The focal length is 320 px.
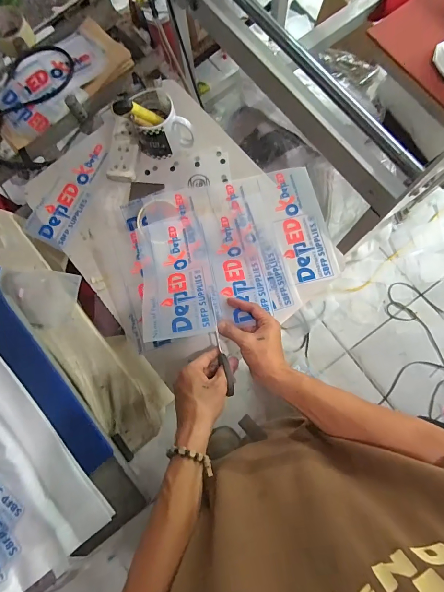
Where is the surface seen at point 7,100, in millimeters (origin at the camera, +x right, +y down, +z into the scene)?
(-448, -407, 671)

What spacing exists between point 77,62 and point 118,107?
10.49 inches

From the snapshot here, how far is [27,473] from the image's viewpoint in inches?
17.41

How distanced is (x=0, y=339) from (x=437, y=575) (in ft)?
1.783

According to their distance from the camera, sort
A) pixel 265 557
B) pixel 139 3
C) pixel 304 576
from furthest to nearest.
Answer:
pixel 139 3
pixel 265 557
pixel 304 576

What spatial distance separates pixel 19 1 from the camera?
0.725 metres

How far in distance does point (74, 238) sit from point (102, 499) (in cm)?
45.8

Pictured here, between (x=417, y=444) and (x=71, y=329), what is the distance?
56.5 cm

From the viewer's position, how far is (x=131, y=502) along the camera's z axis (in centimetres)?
44.9

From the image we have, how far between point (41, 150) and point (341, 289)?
1.111 meters

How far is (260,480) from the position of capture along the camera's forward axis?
14.92 inches

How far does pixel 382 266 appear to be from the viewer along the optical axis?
4.400ft

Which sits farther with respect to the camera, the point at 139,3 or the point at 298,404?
the point at 139,3

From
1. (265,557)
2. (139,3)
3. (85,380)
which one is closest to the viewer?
(265,557)

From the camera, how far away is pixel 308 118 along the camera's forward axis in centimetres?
71.2

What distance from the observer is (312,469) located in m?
0.357

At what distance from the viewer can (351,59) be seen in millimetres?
1077

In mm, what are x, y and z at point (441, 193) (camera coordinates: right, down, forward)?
(932, -436, 1362)

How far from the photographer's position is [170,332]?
51.8 centimetres

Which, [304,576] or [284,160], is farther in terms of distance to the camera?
[284,160]

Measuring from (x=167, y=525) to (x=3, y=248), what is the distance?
570 mm

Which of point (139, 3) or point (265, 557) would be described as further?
point (139, 3)

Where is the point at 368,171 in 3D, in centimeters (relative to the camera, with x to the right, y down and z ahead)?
(30.8, -26.2, 67.4)
